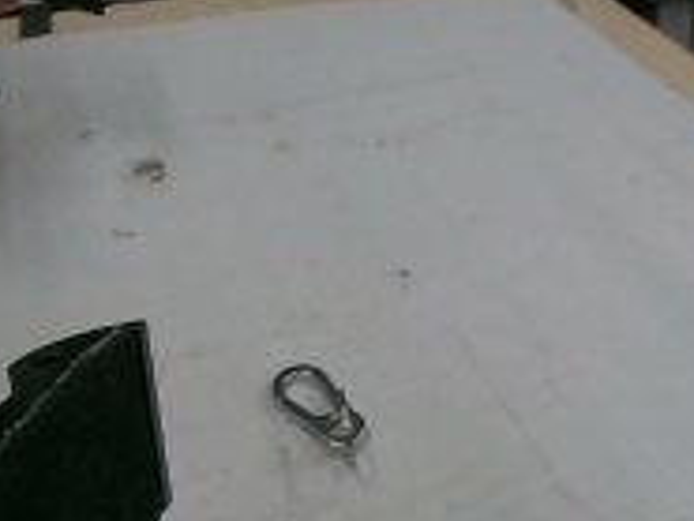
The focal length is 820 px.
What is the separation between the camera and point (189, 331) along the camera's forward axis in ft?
1.177

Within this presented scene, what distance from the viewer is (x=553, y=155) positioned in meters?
0.463

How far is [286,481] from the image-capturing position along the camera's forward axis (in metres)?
0.297

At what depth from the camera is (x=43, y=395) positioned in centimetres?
7.3

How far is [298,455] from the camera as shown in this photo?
1.004 ft

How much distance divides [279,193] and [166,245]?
0.216 ft

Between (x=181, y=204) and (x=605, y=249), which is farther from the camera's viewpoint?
(x=181, y=204)

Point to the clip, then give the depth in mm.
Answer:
(316, 399), 327 mm

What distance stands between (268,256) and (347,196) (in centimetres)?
6.1

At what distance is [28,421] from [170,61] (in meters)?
0.506

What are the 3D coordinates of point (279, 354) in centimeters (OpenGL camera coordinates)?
(-2.7, -4.0, -34.8)

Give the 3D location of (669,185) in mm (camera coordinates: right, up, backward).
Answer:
(181, 42, -440)

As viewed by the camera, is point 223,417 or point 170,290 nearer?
point 223,417

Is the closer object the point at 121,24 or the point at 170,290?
the point at 170,290

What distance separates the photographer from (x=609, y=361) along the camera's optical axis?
339mm

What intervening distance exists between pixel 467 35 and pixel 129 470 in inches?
21.26

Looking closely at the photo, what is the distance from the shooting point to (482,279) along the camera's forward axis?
1.252ft

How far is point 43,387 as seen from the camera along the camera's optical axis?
7.5 cm
